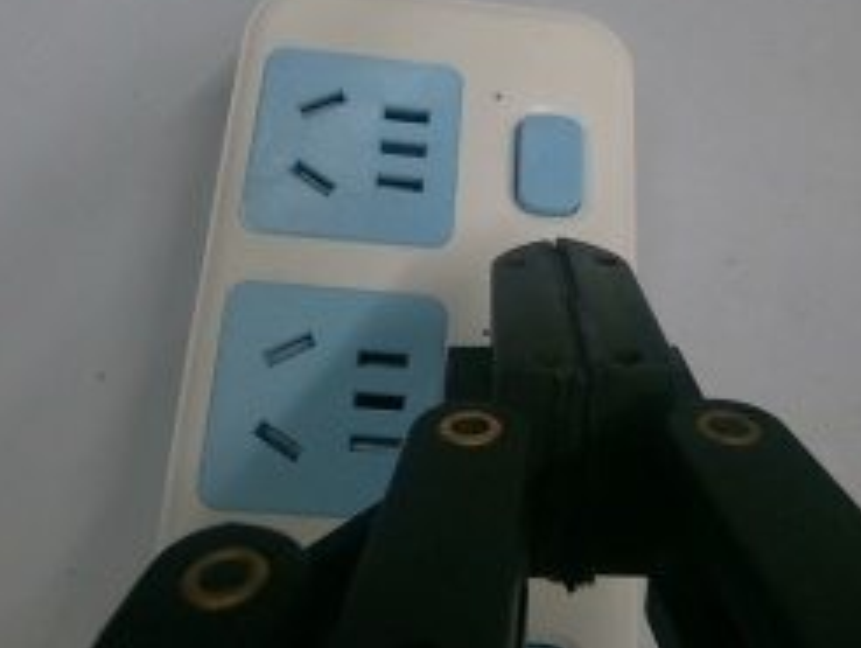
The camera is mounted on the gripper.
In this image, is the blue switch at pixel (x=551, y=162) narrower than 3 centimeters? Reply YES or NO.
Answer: YES.
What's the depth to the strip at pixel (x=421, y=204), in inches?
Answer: From where the picture was taken, the strip at pixel (x=421, y=204) is about 5.0 inches away.
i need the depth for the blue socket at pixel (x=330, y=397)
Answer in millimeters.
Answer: The depth of the blue socket at pixel (x=330, y=397) is 115 millimeters.
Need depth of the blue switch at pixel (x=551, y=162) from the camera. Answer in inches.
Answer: Seen from the camera, the blue switch at pixel (x=551, y=162) lies at a depth of 5.2 inches.
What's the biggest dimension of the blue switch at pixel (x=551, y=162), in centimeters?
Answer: The estimated length of the blue switch at pixel (x=551, y=162) is 1.8 centimeters.
